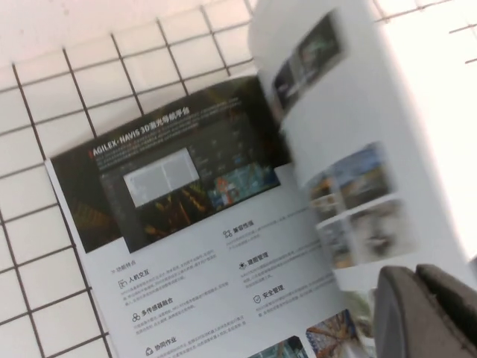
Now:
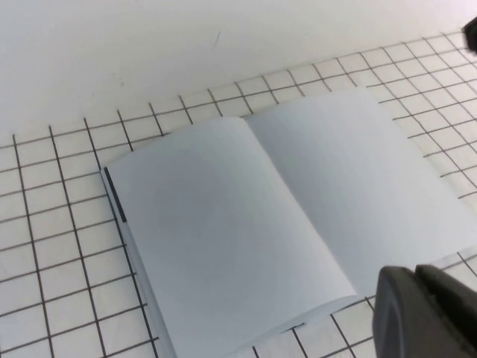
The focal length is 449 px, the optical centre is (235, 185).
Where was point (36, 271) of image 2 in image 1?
out of view
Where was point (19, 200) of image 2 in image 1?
out of view
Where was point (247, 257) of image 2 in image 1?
[259, 309]
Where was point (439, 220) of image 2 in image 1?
out of view
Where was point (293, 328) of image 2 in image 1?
out of view
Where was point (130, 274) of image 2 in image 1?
[103, 335]
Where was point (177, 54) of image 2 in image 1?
out of view
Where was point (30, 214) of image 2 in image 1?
out of view
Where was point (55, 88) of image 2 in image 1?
out of view
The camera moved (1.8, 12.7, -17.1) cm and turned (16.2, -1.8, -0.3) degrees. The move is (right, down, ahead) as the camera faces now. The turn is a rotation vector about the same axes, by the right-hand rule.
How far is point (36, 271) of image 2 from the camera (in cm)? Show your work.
Same point in image 1: out of view, so can't triangulate
Depth by eye ≈ 49.9 cm
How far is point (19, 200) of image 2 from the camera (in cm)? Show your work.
Same point in image 1: out of view, so can't triangulate
Depth by eye ≈ 54.8 cm
